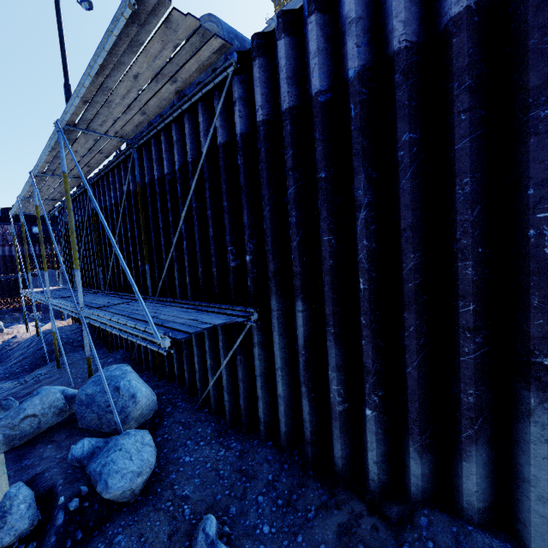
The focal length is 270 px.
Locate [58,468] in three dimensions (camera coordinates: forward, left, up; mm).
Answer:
(4387, 3448, -3119)

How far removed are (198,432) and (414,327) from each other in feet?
15.1

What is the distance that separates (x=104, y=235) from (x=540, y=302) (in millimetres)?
11009

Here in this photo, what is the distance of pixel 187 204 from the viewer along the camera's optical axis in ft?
18.2

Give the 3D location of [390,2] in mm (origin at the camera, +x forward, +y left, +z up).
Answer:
(2773, -1183, 2752)

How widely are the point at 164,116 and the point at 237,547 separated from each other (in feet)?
23.7

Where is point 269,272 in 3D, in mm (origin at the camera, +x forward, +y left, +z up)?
(4293, 74, 20)

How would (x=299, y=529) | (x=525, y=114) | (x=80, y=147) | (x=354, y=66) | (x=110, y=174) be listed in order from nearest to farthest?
(x=525, y=114) < (x=354, y=66) < (x=299, y=529) < (x=80, y=147) < (x=110, y=174)

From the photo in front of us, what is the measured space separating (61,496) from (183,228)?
4708mm

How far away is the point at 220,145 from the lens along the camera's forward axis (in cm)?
477

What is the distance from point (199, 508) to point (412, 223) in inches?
185

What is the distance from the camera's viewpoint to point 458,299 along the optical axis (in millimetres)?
2635

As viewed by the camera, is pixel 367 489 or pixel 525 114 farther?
pixel 367 489

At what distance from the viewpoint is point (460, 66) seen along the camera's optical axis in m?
2.44

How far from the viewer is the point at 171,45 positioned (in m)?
3.92

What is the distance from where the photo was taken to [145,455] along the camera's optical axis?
4.38 metres

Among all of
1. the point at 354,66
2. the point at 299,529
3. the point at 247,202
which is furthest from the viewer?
the point at 247,202

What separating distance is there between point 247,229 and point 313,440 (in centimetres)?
340

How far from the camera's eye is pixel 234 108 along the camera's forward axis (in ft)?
14.6

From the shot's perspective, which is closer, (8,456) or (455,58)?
(455,58)

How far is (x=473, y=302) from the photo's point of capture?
8.41 feet

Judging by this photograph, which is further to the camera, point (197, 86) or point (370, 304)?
point (197, 86)

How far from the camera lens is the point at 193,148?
5406 mm
